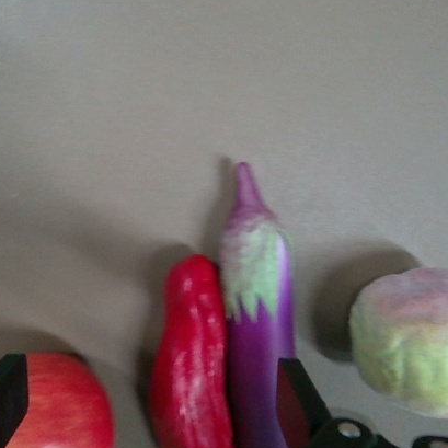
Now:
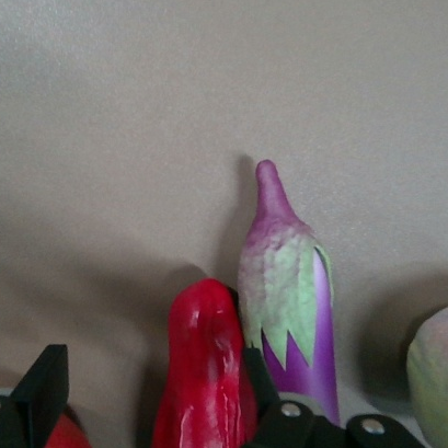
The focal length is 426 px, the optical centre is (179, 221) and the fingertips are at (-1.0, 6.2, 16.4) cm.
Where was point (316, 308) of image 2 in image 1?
[279, 276]
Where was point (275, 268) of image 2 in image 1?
[248, 246]
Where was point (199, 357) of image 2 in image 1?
[189, 315]
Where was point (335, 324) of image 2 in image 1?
[296, 290]
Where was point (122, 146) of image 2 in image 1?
[127, 149]
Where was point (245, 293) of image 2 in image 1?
[225, 265]
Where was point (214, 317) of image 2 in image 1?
[200, 284]
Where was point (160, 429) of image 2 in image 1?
[158, 370]
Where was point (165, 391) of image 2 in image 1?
[163, 341]
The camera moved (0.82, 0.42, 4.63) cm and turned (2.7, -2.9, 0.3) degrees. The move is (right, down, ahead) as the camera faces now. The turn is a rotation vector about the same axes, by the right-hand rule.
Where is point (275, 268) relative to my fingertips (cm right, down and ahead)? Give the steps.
Match in image 1: (248, 246)
Lens distortion: small
With the camera's turn undone = (248, 246) rotated by (-2.7, 2.9, -0.3) degrees = (271, 266)
Shift in x = 271 - 275 = -4 px, too small to triangulate
Depth by eye: about 15.6 cm
Right of the camera = (x - centre x) * depth / focal length = (275 - 179) * 15.6 / 426 = 3.5 cm
Down from the camera = (y - centre y) * depth / focal length = (268 - 221) * 15.6 / 426 = 1.7 cm
Offset = (right, down, depth) - fingertips = (3.5, 1.7, 15.6) - (-1.0, 6.2, 16.4) = (4.5, -4.5, -0.8) cm
If I closed now, would that point be between the fingertips? no
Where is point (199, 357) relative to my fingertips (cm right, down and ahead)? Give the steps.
Match in image 1: (189, 315)
Lens distortion: small
With the camera's turn undone = (189, 315) rotated by (-2.7, 2.9, -0.3) degrees = (211, 336)
Shift in y = 336 - 357 = -21 px
Pixels from centre = 336 - 221 = 115 px
Depth = (focal length * move down - pixels from centre * move ahead) / shift = (426 * 0.42 - 115 * 4.63) / (-21) = (178.92 - 532.45) / (-21) = -353.53 / (-21) = 16.8 cm
Right of the camera = (x - centre x) * depth / focal length = (199 - 179) * 16.8 / 426 = 0.8 cm
Down from the camera = (y - centre y) * depth / focal length = (357 - 221) * 16.8 / 426 = 5.4 cm
Offset = (right, down, depth) - fingertips = (0.8, 5.4, 16.8) - (-1.0, 6.2, 16.4) = (1.8, -0.8, 0.4) cm
If I closed now, would that point be between the fingertips? yes
